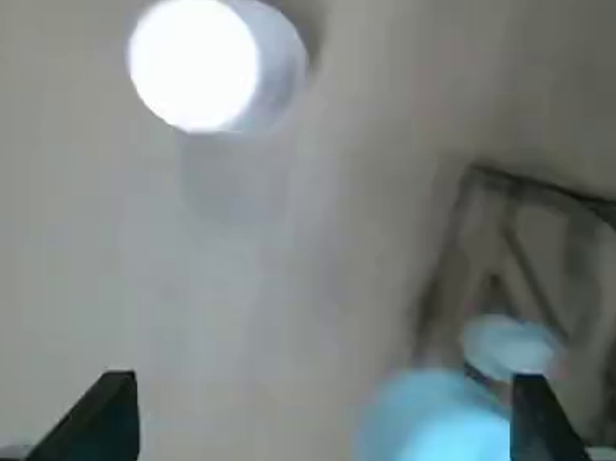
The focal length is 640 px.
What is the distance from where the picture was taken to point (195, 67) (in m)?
0.270

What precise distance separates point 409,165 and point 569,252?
101 millimetres

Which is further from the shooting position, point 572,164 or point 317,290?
point 317,290

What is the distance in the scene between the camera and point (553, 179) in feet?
1.101

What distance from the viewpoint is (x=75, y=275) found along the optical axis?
15.27 inches

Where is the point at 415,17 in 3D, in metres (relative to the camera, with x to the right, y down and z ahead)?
(0.058, -0.114, 0.327)

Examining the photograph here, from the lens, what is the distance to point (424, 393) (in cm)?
24.6

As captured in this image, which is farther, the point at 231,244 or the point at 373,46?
the point at 231,244

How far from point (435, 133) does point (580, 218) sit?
93mm

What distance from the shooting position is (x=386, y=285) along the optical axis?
362mm

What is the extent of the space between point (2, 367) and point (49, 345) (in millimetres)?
34

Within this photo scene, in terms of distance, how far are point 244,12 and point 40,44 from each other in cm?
14.6

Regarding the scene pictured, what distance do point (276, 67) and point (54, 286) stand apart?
201mm

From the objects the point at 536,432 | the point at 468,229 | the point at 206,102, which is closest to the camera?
the point at 536,432

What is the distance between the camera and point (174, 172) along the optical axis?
0.366 metres

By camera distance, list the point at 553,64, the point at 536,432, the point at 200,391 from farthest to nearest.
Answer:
the point at 200,391 → the point at 553,64 → the point at 536,432

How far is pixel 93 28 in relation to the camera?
0.354 meters

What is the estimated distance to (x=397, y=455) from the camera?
22.9 cm

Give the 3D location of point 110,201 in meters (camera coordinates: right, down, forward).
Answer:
(-0.113, -0.017, 0.375)

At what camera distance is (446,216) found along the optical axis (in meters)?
0.349

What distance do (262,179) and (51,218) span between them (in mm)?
127

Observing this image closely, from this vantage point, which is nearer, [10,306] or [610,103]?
[610,103]

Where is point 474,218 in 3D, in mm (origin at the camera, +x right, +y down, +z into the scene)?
(93, -7, 346)
